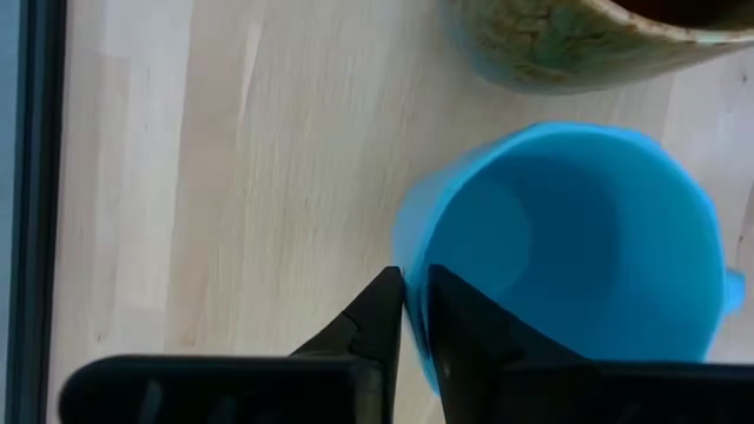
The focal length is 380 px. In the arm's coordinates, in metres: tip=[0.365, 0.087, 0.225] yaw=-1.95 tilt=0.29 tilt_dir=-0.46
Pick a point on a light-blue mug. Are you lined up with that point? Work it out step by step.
Light-blue mug: at (567, 218)
Going straight down, the gripper lands at: (386, 223)
Offset right in the image ≈ 0.070 m
Offset up in the image ≈ 0.015 m
Image right, in the arm's axes = (cos(yaw), sin(yaw)) = (cos(-1.95), sin(-1.95)) = (-0.370, -0.929)
Image up, in the arm's axes = (-sin(yaw), cos(yaw)) = (0.929, -0.370)
Move = offset right × image right + offset up × image up = 0.070 × (-0.370, -0.929) + 0.015 × (0.929, -0.370) = (-0.012, -0.071) m
Goal = tip + move = (0.365, 0.087) + (-0.012, -0.071) = (0.353, 0.016) m
Length of the move = √((-0.012)² + (-0.071)²) = 0.072 m
Lined up (within 0.02 m)? 0.072 ≥ 0.02, so no
